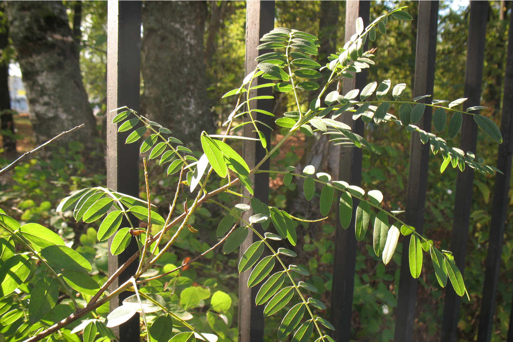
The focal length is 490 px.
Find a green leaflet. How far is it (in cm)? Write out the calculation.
Pixel: (65, 258)
Endpoints: (41, 250), (91, 267)
Apparent size = sqrt((91 - 41)^2 + (267 - 250)^2) = 53 px
Physical size: about 4.2 cm
Depth = focal length * physical size / apparent size = 490 * 4.2 / 53 = 38.8 cm
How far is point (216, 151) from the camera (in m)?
0.39
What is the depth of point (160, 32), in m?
0.51
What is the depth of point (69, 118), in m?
0.52
